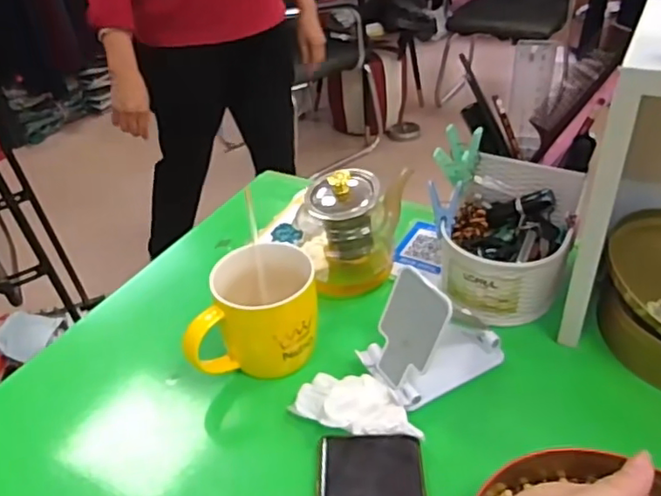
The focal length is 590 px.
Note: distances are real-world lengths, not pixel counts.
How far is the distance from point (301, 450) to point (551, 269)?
26.4 cm

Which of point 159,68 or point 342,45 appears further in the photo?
point 342,45

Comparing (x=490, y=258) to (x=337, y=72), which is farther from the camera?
(x=337, y=72)

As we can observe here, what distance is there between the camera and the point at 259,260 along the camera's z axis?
0.517 metres

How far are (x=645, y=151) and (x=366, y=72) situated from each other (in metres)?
1.725

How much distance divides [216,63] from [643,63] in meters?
1.102

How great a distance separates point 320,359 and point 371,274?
12.1 centimetres

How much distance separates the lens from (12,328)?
1415 millimetres

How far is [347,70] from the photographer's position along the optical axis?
2.273m

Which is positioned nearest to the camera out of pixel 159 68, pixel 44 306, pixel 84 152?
pixel 159 68

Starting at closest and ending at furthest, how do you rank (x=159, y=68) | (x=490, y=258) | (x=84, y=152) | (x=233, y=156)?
(x=490, y=258), (x=159, y=68), (x=84, y=152), (x=233, y=156)

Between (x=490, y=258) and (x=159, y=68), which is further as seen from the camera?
(x=159, y=68)

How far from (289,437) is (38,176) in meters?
2.073

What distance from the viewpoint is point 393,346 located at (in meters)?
0.484

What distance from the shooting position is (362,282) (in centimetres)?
60.3

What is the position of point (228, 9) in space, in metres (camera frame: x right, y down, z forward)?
(-0.200, -0.470, 1.170)

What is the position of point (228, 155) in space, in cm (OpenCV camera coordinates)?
(-41.9, -37.6, 242.8)

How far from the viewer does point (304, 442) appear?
45.7 centimetres

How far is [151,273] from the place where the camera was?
0.624m

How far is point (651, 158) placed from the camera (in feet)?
1.888

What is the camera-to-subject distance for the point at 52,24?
241.9 cm

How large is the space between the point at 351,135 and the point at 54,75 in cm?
127.7

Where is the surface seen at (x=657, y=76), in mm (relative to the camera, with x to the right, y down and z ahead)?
(204, -107, 371)
